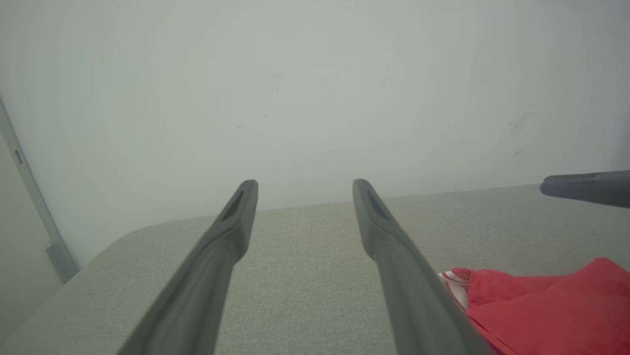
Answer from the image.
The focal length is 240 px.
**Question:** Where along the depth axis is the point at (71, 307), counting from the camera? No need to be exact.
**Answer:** It's 31 cm away.

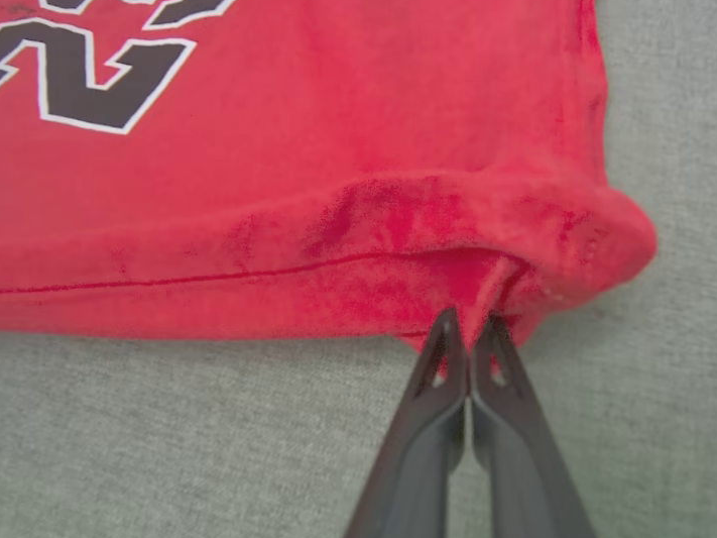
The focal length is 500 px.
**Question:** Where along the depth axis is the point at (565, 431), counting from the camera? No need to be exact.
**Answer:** It's 11 cm away.

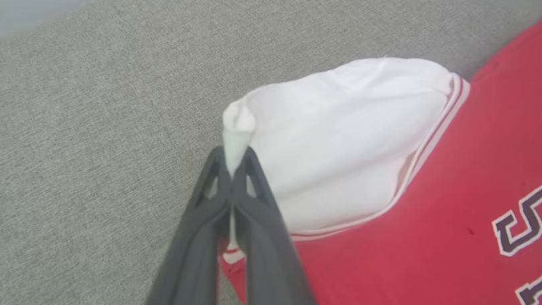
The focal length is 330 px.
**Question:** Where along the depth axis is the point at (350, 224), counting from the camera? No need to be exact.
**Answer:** It's 20 cm away.

